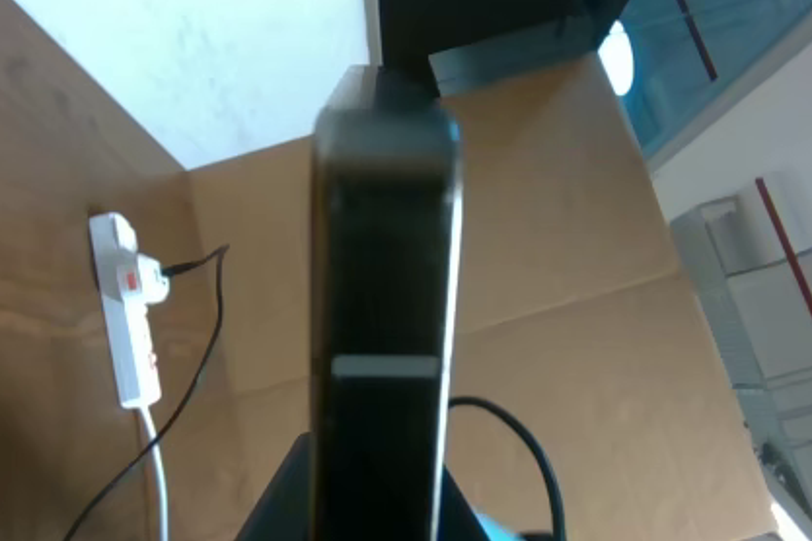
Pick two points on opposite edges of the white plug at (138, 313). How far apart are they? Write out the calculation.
Physical span ≈ 20.4 cm
Edge pixels: (120, 215), (155, 402)
Span in the image = √((155 − 120)² + (402 − 215)²) = 190 px
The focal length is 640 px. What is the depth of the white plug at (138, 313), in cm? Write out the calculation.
Distance from the camera = focal length × physical span ÷ span in the image = 640 × 20.4 ÷ 190 = 68.7 cm
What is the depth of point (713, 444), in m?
0.974
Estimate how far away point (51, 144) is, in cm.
63.3
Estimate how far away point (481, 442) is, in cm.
100.3
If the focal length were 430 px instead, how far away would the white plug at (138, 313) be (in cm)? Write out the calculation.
Distance from the camera = focal length × physical span ÷ span in the image = 430 × 20.4 ÷ 190 = 46.2 cm
